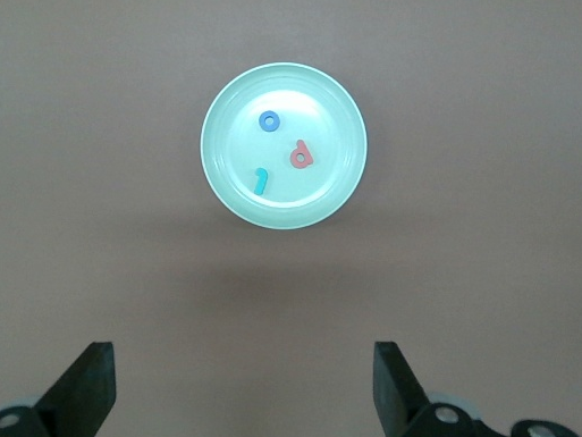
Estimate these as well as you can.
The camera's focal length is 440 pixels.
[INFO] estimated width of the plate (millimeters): 196
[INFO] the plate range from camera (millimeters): 541
